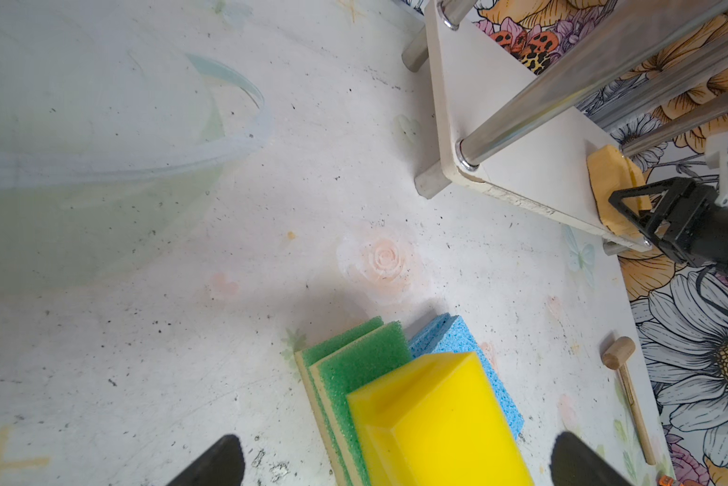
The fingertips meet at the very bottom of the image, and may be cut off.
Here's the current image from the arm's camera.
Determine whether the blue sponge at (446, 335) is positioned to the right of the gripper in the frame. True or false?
True

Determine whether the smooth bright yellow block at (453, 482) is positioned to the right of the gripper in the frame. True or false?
True

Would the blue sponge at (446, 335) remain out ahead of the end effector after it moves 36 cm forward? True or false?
False

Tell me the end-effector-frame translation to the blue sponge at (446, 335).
Right 1.7 in / down 3.2 in / forward 6.4 in

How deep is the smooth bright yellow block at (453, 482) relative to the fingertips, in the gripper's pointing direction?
~1.4 in

